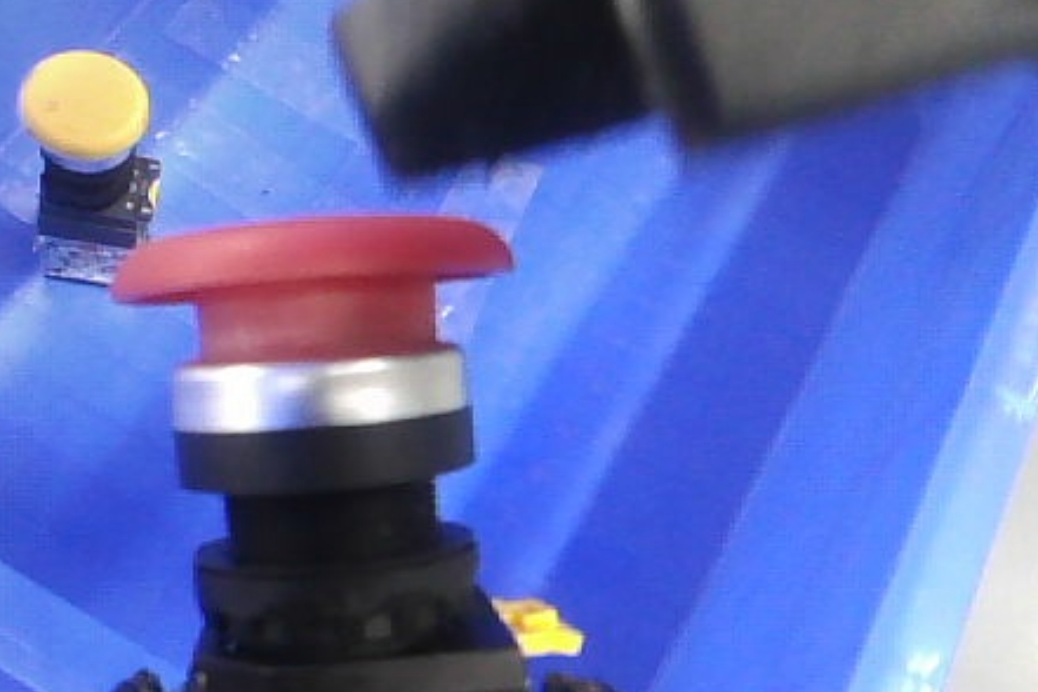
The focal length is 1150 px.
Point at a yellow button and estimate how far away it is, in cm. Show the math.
Pixel: (83, 102)
Opposite edges: (20, 105), (149, 105)
Size in the image = 149 - 20 = 129 px
Real size: about 3.8 cm
Depth = focal length * real size / size in the image = 1150 * 3.8 / 129 = 33.9 cm
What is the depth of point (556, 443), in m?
0.408
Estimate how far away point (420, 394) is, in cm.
10.4
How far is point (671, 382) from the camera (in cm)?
42.4
